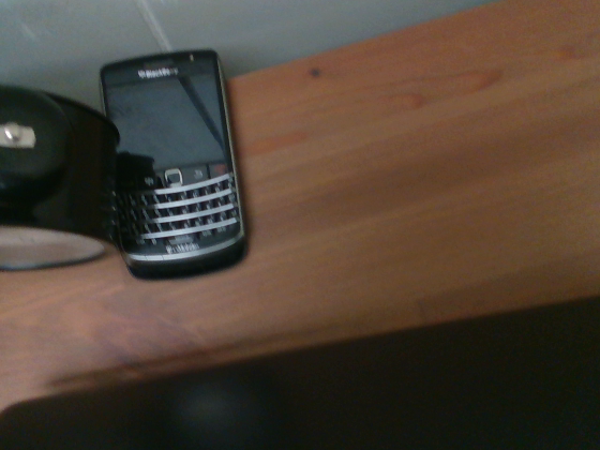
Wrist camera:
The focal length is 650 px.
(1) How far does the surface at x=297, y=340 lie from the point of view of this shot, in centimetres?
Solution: 29 cm
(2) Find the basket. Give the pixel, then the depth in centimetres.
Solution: I can't find the basket in this picture.
